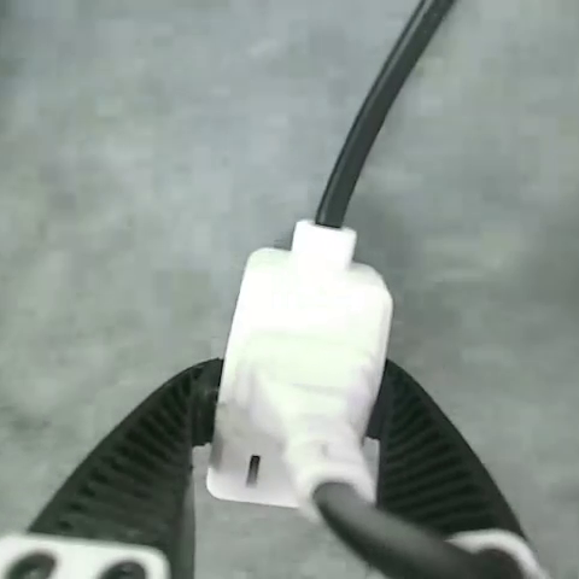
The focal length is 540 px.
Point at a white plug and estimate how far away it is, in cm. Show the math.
Pixel: (311, 320)
Endpoints: (226, 356), (381, 378)
Size in pixels = √((381 − 226)² + (378 − 356)²) = 157 px
Real size ≈ 3.1 cm
Depth = focal length × real size ÷ size in pixels = 540 × 3.1 ÷ 157 = 10.7 cm
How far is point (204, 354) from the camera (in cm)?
13.3
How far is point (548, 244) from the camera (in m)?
0.122
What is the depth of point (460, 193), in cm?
11.7
